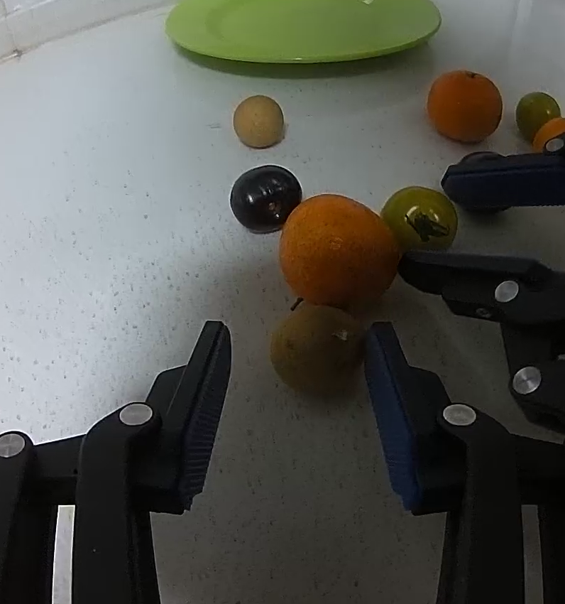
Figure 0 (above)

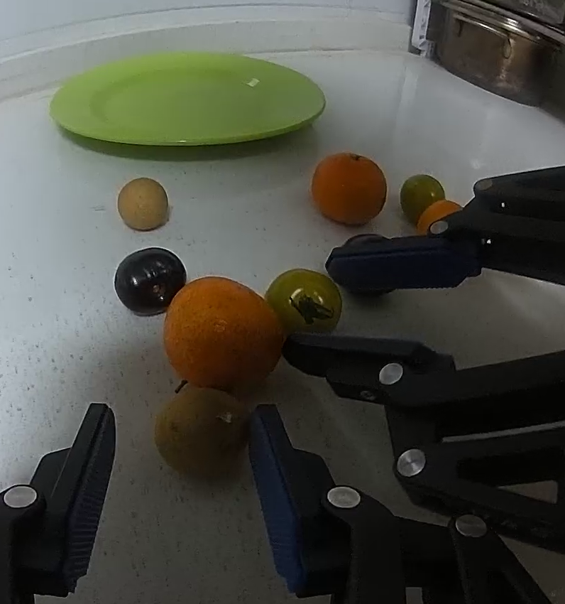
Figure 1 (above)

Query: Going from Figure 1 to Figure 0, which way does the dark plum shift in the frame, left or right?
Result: right
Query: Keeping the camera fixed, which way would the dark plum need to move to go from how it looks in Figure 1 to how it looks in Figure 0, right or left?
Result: right
